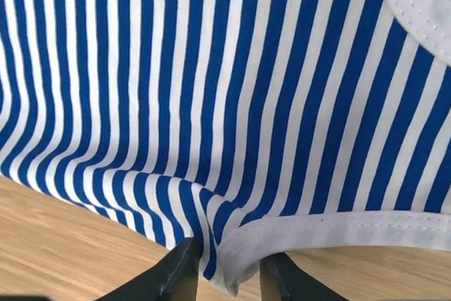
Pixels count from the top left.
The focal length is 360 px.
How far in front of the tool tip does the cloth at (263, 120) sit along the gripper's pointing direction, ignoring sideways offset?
0.030 m
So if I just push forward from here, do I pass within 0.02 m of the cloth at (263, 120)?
no
